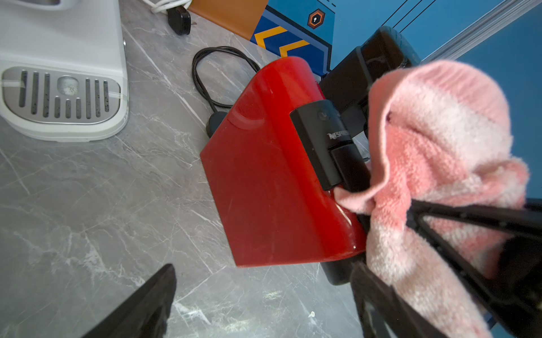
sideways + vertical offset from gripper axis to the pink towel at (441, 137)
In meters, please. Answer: Go 0.103 meters right and 0.052 meters up.
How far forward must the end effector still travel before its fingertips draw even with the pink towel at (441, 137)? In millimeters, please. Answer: Around 43 millimeters to go.
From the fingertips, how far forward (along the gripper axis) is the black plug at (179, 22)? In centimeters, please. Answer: I'd say 37.7 centimeters.
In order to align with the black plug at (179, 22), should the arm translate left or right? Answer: Confirmed: left.
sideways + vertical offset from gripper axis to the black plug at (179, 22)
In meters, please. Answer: It's 0.162 meters left and 0.153 meters up in the gripper's frame.
